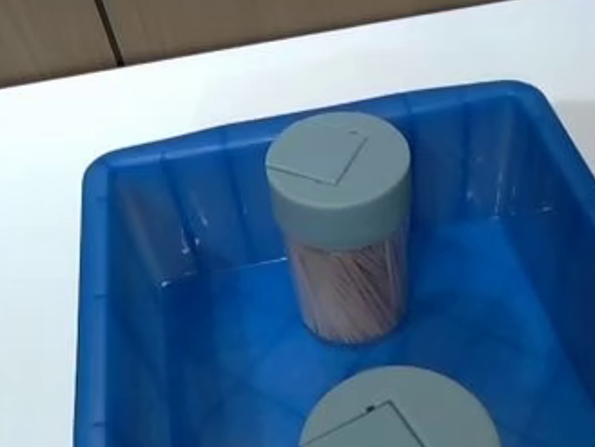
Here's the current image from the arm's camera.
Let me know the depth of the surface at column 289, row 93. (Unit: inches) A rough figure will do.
That's 16 in.
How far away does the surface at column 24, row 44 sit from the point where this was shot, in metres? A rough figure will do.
Roughly 0.42 m.
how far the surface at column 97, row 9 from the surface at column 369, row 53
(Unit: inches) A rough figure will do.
Close to 6 in.
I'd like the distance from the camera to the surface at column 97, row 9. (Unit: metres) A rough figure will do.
Depth: 0.42 m.
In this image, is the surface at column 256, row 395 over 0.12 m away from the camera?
yep
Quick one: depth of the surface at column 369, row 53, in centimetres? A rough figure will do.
Estimated at 43 cm.
